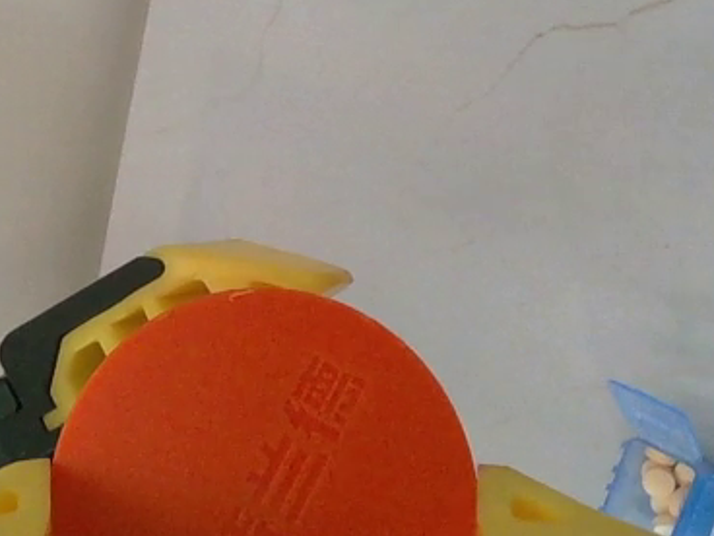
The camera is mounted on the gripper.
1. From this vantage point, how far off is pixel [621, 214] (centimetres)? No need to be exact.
34 cm
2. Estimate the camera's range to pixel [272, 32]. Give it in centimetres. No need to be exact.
52 cm
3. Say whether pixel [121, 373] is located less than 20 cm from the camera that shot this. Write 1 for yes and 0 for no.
1
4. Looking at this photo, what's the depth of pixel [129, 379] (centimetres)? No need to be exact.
9 cm
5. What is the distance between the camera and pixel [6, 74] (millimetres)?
644 mm
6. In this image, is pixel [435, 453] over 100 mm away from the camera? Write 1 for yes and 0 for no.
0
